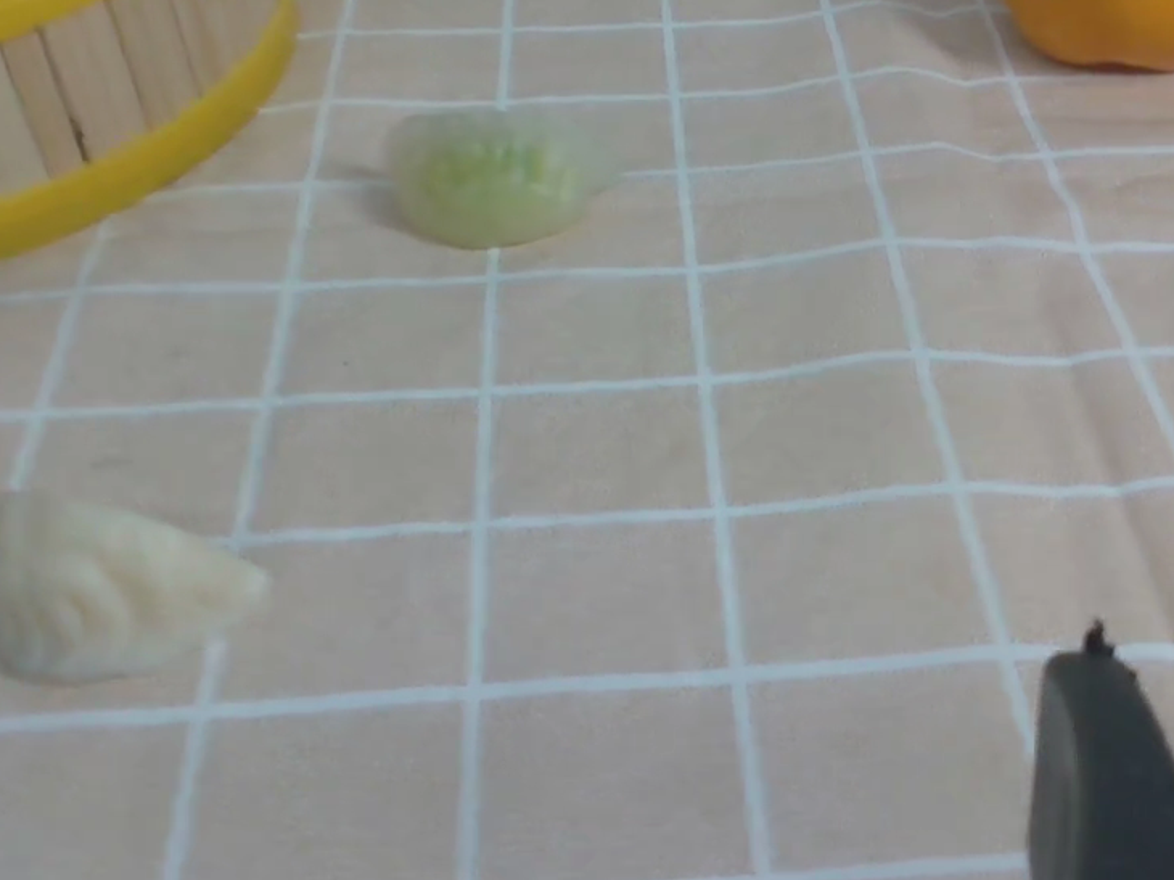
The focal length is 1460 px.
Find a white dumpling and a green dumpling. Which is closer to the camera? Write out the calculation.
White dumpling: pixel (92, 584), depth: about 26.5 cm
Green dumpling: pixel (492, 177), depth: about 35.4 cm
Depths: 26.5 < 35.4
Closer to the camera: white dumpling
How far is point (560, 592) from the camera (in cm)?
28.4
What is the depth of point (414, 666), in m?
0.272
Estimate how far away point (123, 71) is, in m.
0.362
